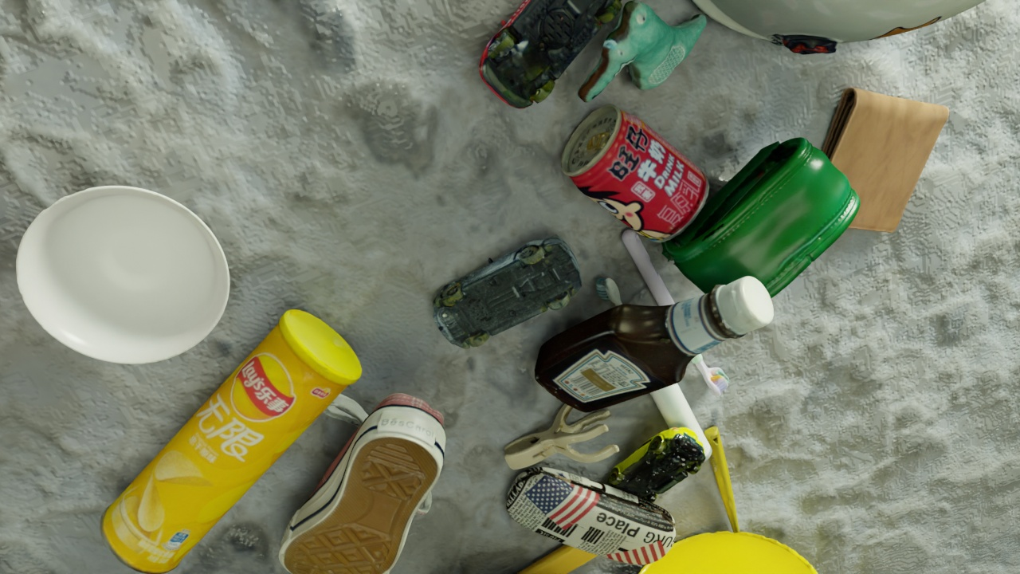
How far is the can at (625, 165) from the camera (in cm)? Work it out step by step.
Opposite edges: (575, 128), (695, 216)
Physical size ≈ 11.1 cm
Apparent size = √((695 - 575)² + (216 - 128)²) = 149 px
Focal length ≈ 730 px
Distance from the camera = focal length × physical size / apparent size = 730 × 11.1 / 149 = 54.4 cm
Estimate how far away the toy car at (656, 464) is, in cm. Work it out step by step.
Opposite edges: (615, 487), (695, 434)
Physical size ≈ 8.9 cm
Apparent size = √((695 - 615)² + (487 - 434)²) = 96 px
Distance from the camera = focal length × physical size / apparent size = 730 × 8.9 / 96 = 67.7 cm
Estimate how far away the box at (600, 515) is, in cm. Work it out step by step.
Opposite edges: (511, 486), (672, 546)
Physical size ≈ 15.8 cm
Apparent size = √((672 - 511)² + (546 - 486)²) = 172 px
Distance from the camera = focal length × physical size / apparent size = 730 × 15.8 / 172 = 67.1 cm
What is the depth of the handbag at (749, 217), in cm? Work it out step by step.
Opposite edges: (699, 288), (832, 163)
Physical size ≈ 13.8 cm
Apparent size = √((832 - 699)² + (288 - 163)²) = 183 px
Distance from the camera = focal length × physical size / apparent size = 730 × 13.8 / 183 = 55.0 cm
